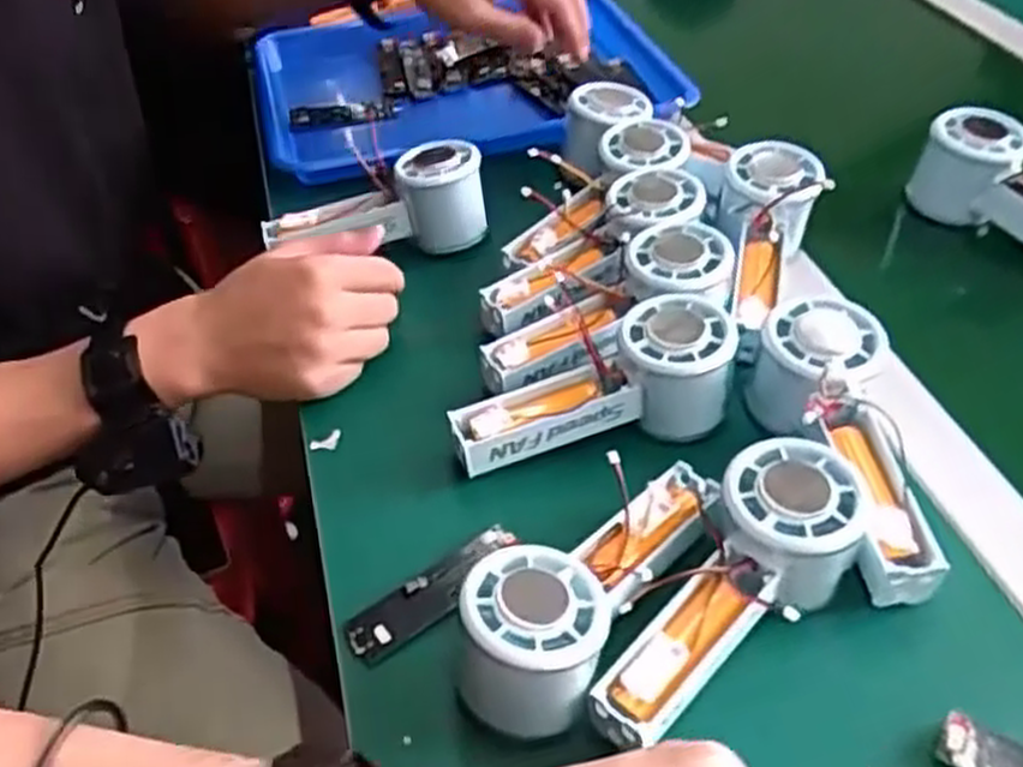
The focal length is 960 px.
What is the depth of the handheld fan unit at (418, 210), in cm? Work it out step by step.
Edges: (261, 224), (485, 206)
Physical span ~ 15.0 cm
Span in the image = sqrt((485 - 261)**2 + (224 - 206)**2) = 225 px
Distance = focal length * physical span / span in the image = 960 * 15.0 / 225 = 64.0 cm
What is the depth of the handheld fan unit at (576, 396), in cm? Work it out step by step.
Edges: (447, 411), (733, 362)
Physical span ~ 15.3 cm
Span in the image = sqrt((733 - 447)**2 + (411 - 362)**2) = 290 px
Distance = focal length * physical span / span in the image = 960 * 15.3 / 290 = 50.6 cm
